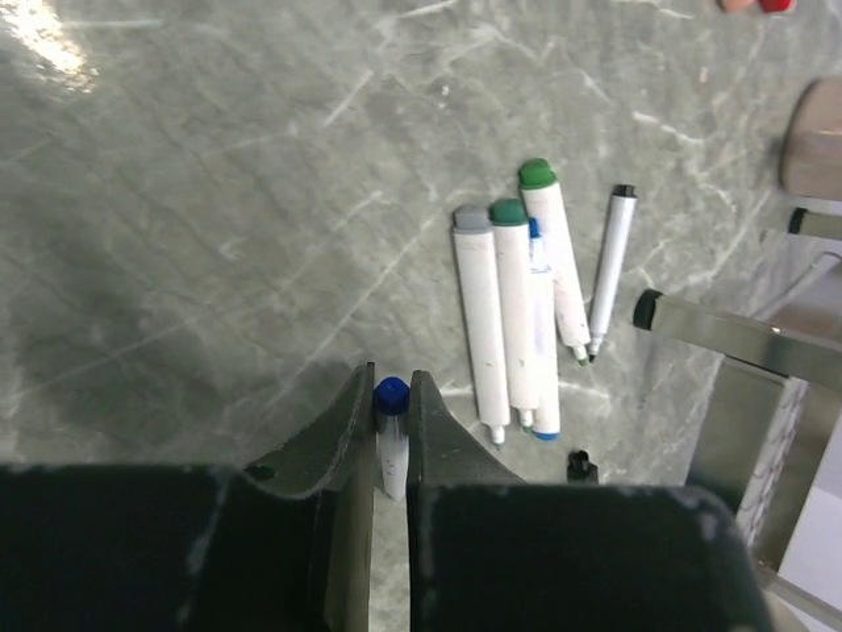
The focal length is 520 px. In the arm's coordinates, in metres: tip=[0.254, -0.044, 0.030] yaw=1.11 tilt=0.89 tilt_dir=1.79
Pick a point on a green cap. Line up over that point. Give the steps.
Green cap: at (536, 171)
Going straight down, the gripper lands at: (355, 357)
Gap right in the picture ≈ 0.073 m
Gap up in the picture ≈ 0.053 m
Picture right, in the arm's axes = (cos(yaw), sin(yaw)) = (cos(1.11), sin(1.11)) = (0.445, 0.896)
Picture up, in the arm's axes = (-sin(yaw), cos(yaw)) = (-0.896, 0.445)
Move = gap right * picture right + gap up * picture up = 0.073 * (0.445, 0.896) + 0.053 * (-0.896, 0.445) = (-0.015, 0.089) m
New position = tip + move = (0.254, -0.044) + (-0.015, 0.089) = (0.239, 0.045) m
Length of the move = sqrt((-0.015)^2 + 0.089^2) = 0.090 m
Lined up before the move (within 0.02 m)? 0.090 >= 0.02, so no
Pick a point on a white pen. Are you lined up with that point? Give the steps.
White pen: at (624, 200)
Going straight down, the gripper lands at: (355, 357)
Gap right in the picture ≈ 0.140 m
Gap up in the picture ≈ 0.037 m
Picture right, in the arm's axes = (cos(yaw), sin(yaw)) = (cos(1.11), sin(1.11)) = (0.445, 0.896)
Picture up, in the arm's axes = (-sin(yaw), cos(yaw)) = (-0.896, 0.445)
Move = gap right * picture right + gap up * picture up = 0.140 * (0.445, 0.896) + 0.037 * (-0.896, 0.445) = (0.029, 0.142) m
New position = tip + move = (0.254, -0.044) + (0.029, 0.142) = (0.283, 0.098) m
Length of the move = sqrt(0.029^2 + 0.142^2) = 0.145 m
Lined up (within 0.02 m)? 0.145 >= 0.02, so no
